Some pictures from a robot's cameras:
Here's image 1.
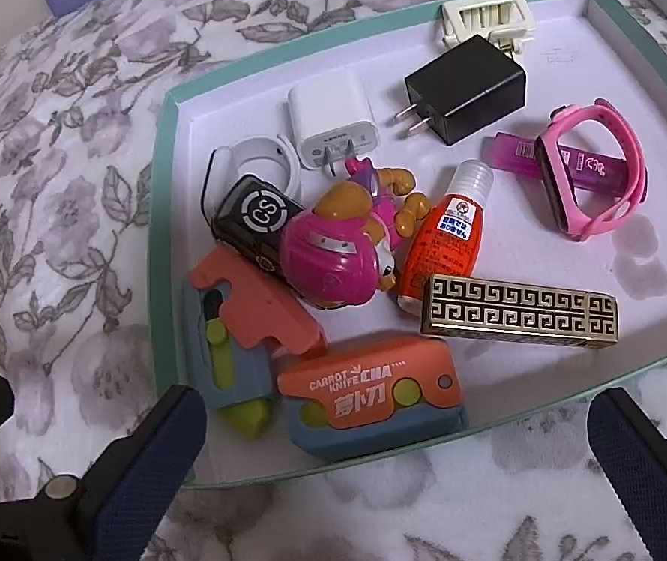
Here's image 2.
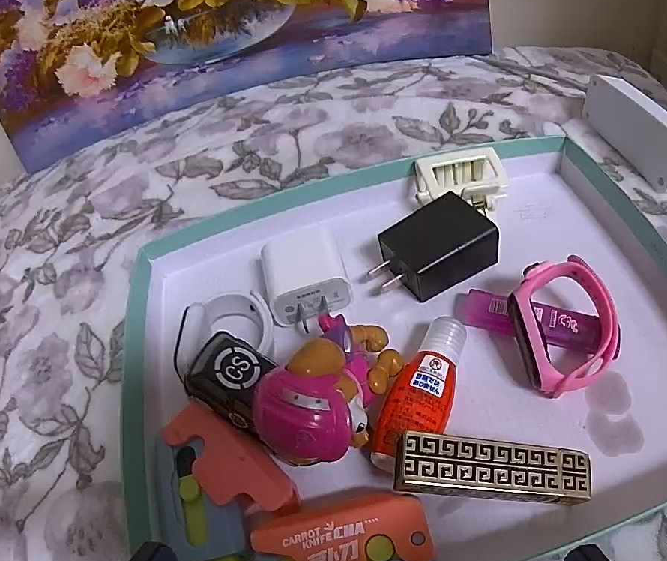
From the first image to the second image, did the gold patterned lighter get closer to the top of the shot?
no
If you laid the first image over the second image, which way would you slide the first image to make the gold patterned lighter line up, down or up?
down
